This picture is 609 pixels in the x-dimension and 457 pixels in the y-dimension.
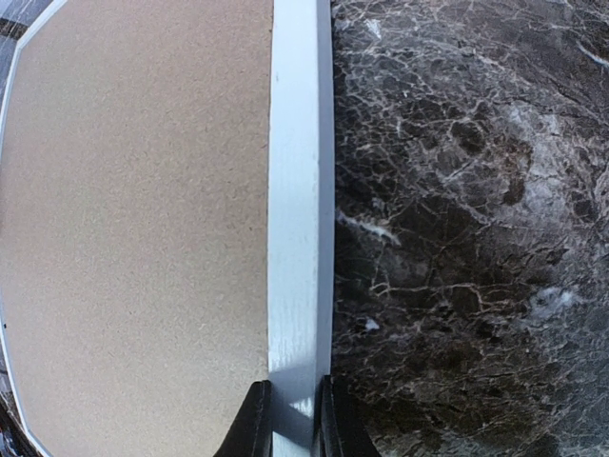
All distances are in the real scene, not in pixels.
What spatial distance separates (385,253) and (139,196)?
9.7cm

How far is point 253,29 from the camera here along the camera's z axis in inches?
4.06

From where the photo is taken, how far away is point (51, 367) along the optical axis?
0.547 ft

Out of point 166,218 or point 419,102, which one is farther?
point 166,218

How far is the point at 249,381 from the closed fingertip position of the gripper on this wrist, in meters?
0.02

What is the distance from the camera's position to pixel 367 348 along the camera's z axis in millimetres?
95

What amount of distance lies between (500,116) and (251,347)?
10.6 centimetres

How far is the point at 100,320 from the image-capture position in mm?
137

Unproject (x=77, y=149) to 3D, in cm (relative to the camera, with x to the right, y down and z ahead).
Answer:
(-11.7, -4.3, 14.4)

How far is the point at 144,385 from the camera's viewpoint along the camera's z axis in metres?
0.13

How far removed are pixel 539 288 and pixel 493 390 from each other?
3.3cm

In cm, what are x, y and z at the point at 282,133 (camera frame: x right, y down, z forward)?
(-0.4, -2.7, 9.1)

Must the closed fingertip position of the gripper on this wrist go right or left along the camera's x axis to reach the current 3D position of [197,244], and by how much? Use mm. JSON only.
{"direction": "left", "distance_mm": 35}

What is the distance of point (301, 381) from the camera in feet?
0.29

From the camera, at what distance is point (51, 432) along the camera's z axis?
0.583ft

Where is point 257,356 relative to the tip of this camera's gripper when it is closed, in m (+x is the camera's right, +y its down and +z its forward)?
(-0.013, -0.010, 0.008)

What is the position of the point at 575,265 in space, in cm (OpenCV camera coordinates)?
(7.9, 1.0, 6.8)

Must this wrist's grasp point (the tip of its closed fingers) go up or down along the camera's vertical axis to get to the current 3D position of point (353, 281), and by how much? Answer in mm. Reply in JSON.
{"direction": "up", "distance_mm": 36}

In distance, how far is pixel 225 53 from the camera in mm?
107

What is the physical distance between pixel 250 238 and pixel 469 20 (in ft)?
0.33

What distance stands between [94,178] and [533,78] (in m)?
0.18

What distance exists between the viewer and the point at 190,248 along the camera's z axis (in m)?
0.11

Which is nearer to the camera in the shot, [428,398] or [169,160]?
[428,398]

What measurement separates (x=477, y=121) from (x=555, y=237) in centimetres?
4.0
